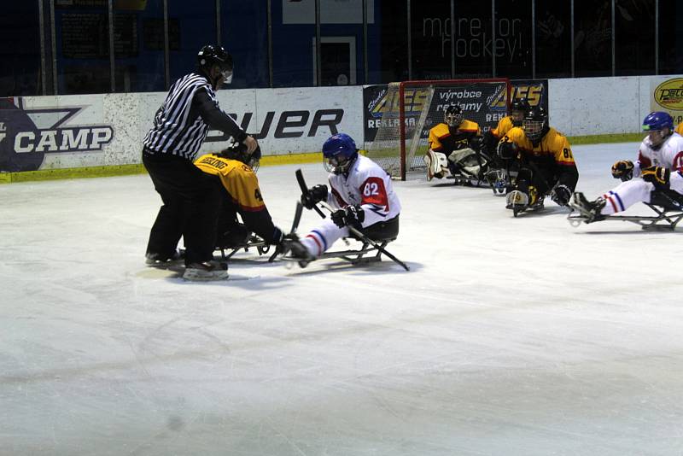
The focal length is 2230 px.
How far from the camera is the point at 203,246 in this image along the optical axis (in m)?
13.2

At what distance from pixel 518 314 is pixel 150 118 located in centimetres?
1951

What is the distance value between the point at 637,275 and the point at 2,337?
441 centimetres

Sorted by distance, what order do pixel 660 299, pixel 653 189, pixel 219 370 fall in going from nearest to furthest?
pixel 219 370, pixel 660 299, pixel 653 189

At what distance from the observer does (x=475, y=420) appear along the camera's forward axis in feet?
24.6

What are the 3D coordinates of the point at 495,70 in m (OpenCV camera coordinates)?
(2.68, -2.74, 38.78)

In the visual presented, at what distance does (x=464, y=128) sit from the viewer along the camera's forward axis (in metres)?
25.4

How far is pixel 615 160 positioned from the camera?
100 ft

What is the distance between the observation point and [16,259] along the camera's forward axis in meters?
15.2

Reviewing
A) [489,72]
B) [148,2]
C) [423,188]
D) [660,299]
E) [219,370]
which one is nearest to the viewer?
[219,370]

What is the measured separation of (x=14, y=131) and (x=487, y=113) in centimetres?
608

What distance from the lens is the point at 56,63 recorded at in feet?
99.7

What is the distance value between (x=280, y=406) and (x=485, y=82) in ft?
69.7

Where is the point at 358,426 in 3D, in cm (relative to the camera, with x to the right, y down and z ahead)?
(6, 66, 740)

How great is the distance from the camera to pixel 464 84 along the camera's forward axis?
28.7 m

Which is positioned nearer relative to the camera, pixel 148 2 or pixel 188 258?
pixel 188 258

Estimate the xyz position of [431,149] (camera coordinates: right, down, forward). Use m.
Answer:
(1.04, -0.91, 25.70)

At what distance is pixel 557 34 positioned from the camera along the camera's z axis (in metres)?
39.6

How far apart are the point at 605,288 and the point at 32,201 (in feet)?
38.2

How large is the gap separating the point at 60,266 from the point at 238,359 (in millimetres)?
5446

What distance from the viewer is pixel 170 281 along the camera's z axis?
13.3 metres

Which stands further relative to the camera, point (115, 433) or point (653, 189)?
point (653, 189)

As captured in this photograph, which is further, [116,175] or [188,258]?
[116,175]
